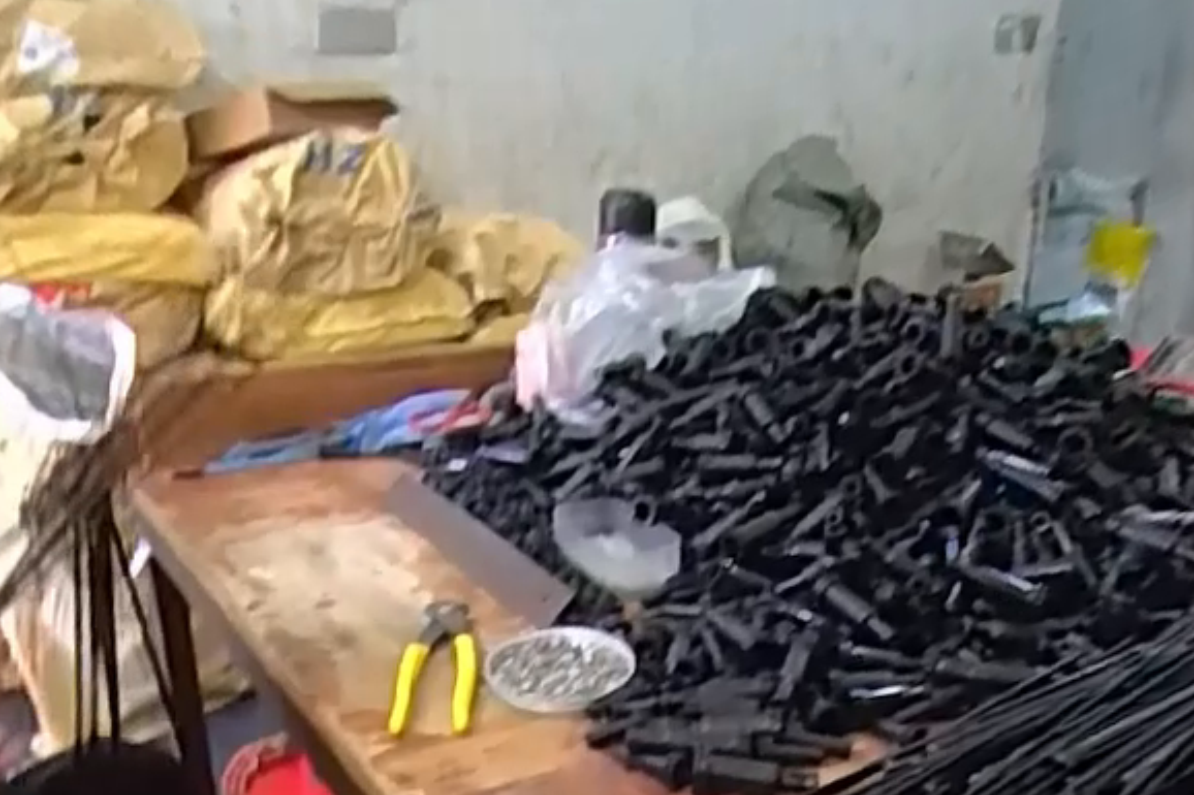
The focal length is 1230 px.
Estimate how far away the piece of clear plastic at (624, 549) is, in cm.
95.8
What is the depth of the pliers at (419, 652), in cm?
80.3
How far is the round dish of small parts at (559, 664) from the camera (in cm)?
77.9
